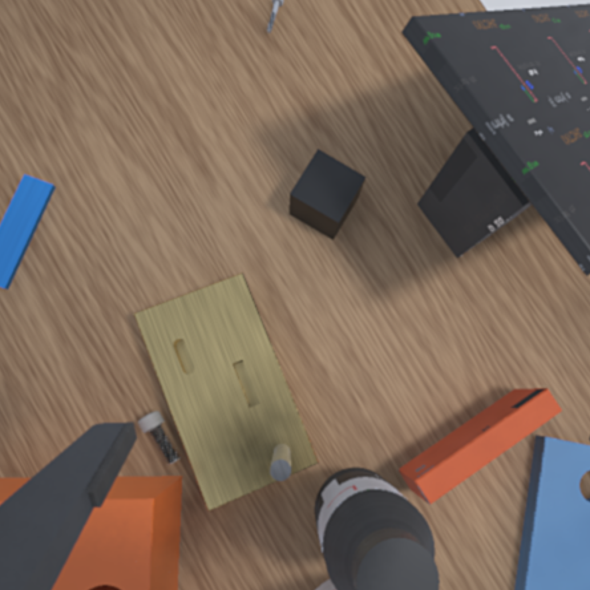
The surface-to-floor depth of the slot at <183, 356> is 7mm.
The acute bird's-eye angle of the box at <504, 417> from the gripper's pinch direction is 33 degrees.
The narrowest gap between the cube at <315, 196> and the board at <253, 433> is 49mm.
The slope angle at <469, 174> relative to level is 90 degrees.
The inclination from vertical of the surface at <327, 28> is 90 degrees.
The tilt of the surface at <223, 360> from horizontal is 0 degrees.
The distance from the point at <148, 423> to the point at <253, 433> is 57mm.
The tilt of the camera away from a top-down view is 12 degrees.
